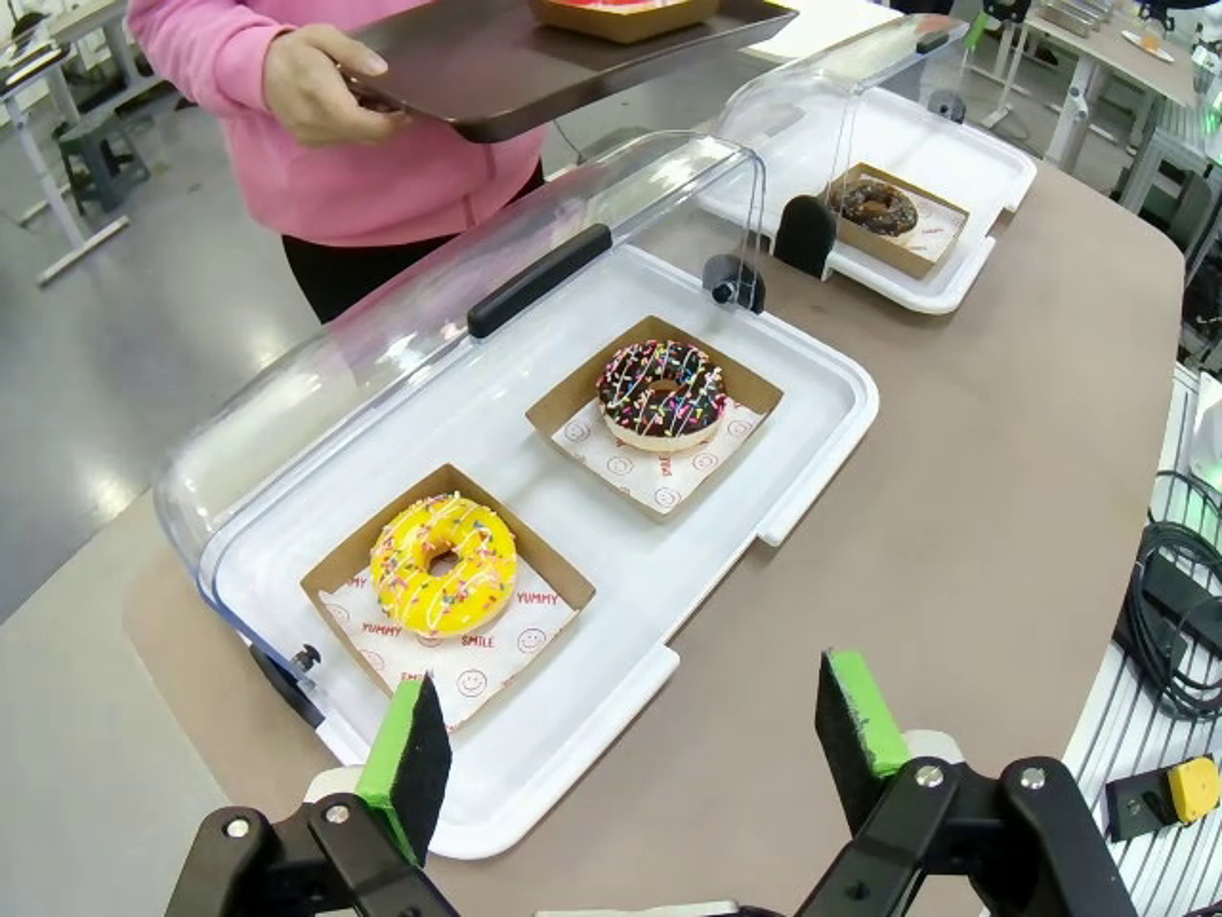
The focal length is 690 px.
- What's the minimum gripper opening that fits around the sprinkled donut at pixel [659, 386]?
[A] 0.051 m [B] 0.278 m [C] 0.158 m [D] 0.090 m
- D
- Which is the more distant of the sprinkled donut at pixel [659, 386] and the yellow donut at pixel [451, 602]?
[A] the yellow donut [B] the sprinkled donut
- B
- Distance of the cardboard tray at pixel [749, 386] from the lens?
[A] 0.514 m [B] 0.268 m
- A
